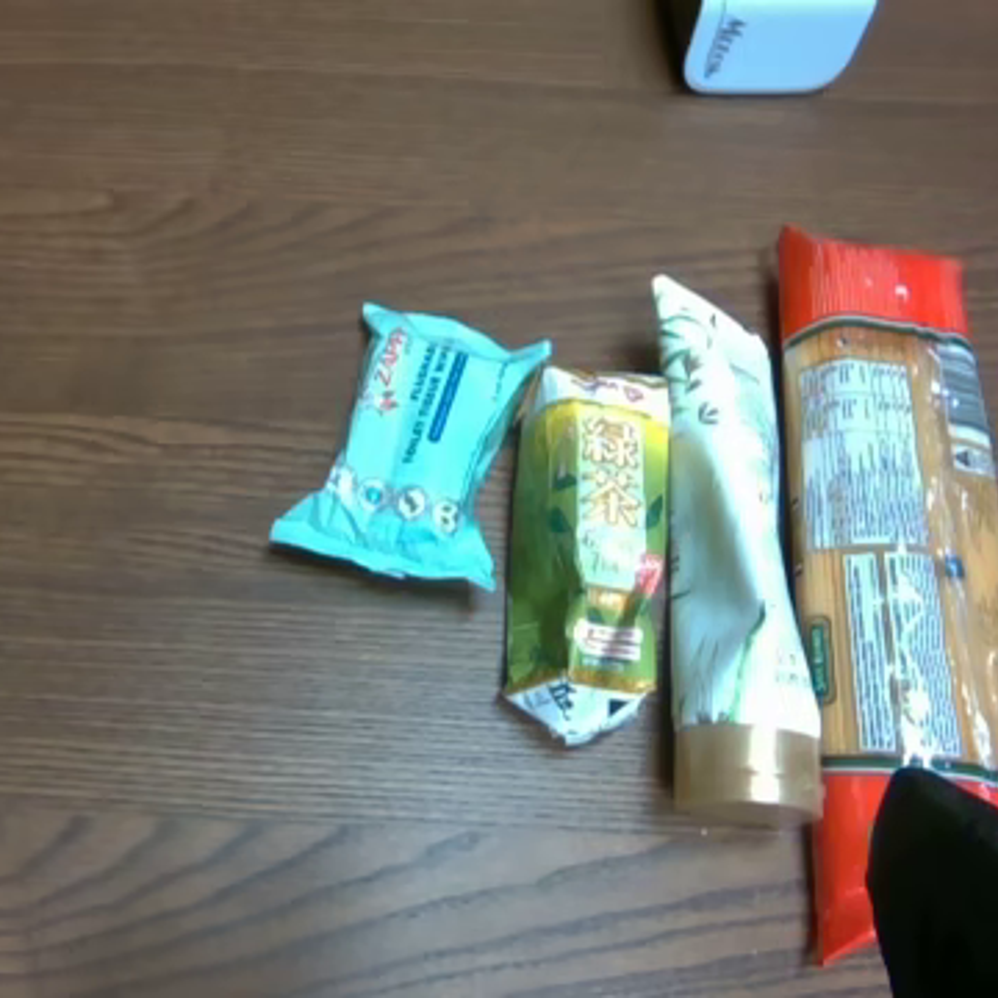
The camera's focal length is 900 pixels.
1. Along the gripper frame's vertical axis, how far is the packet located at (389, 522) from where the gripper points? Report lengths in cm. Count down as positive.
8.6
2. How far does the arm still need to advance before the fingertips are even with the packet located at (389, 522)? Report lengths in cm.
23.3
